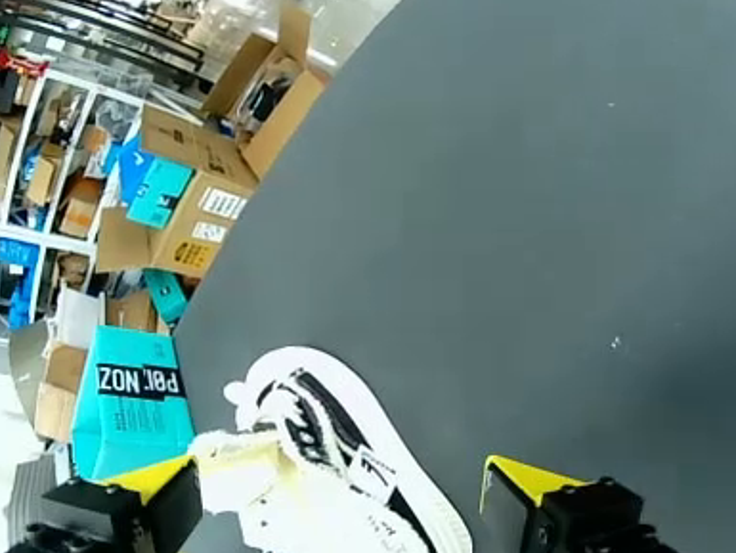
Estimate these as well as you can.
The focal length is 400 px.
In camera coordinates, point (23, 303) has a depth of 2.3 m.
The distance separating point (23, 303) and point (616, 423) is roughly 3.5 m.
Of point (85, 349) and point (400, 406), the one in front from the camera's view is point (400, 406).
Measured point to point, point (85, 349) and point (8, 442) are 1.7 m apart.
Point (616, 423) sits 0.2 m from the camera.
